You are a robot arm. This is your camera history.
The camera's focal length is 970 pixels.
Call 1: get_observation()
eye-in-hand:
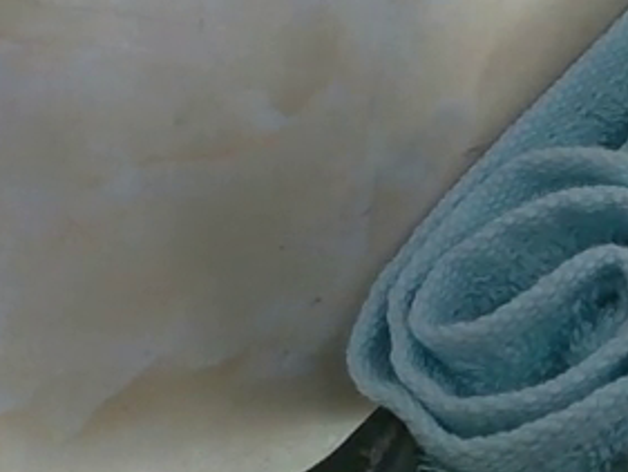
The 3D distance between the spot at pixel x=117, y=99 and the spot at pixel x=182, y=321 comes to 2.9 cm.
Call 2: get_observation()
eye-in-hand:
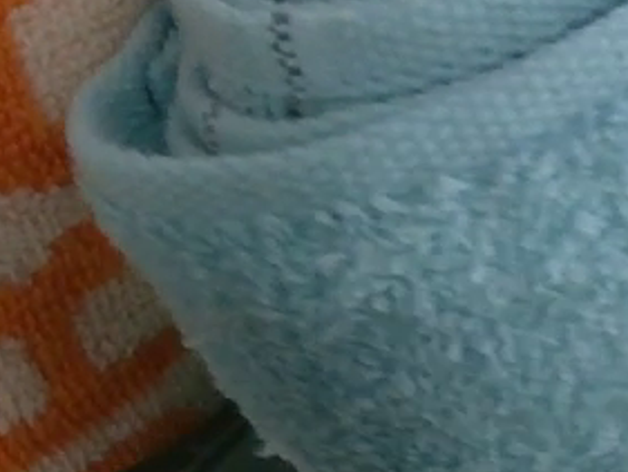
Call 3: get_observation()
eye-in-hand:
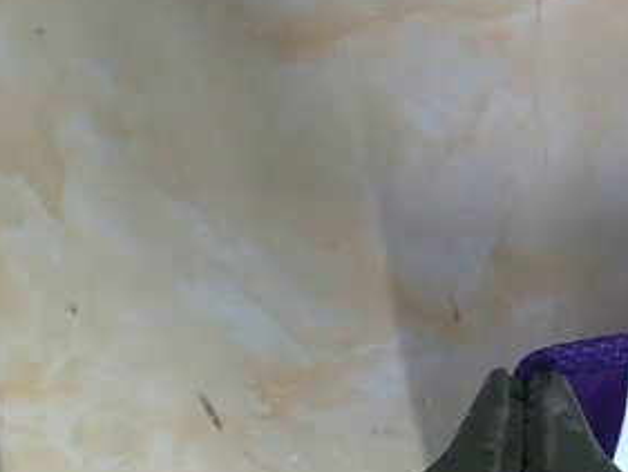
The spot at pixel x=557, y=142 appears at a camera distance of 17.1 cm.
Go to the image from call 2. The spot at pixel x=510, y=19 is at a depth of 7.9 cm.
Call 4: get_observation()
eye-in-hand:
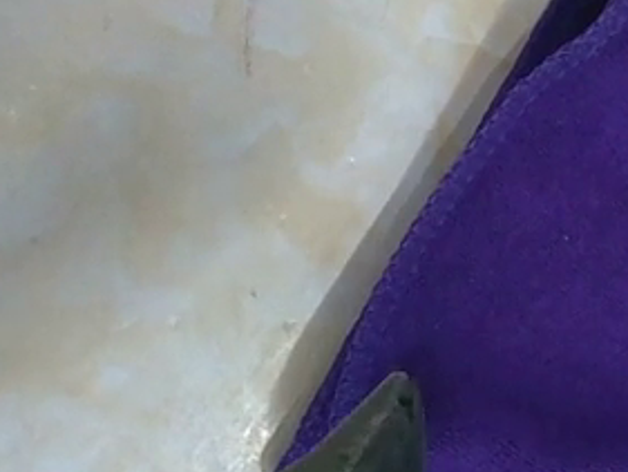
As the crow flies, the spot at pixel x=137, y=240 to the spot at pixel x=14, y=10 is 4.5 cm.
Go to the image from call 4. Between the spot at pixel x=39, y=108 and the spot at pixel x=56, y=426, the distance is 5.9 cm.
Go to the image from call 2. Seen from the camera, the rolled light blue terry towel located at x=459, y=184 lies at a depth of 8.0 cm.
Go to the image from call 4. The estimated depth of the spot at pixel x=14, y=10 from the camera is 18.2 cm.
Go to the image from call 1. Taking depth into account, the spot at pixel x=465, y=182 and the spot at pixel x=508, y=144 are 0.8 cm apart.
